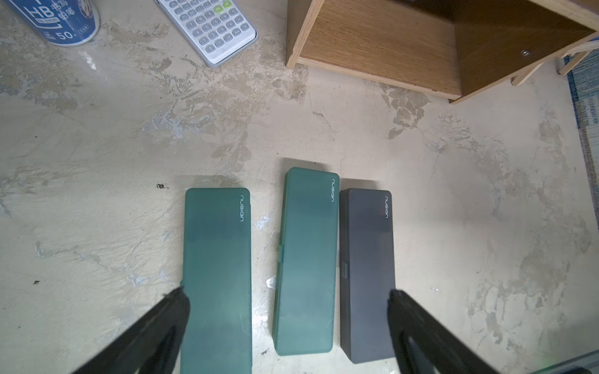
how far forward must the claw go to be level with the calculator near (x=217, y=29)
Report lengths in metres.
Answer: Approx. 0.247 metres.
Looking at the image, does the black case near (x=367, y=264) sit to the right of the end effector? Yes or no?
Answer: Yes.
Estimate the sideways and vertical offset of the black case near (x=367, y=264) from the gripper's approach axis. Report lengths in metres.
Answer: 0.096 metres to the right; 0.117 metres down.
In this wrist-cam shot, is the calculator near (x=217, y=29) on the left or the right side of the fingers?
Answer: Left.
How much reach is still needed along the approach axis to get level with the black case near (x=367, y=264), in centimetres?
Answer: Approx. 12.9 centimetres.
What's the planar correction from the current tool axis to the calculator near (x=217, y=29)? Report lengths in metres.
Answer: 0.089 metres to the left; 0.129 metres up.
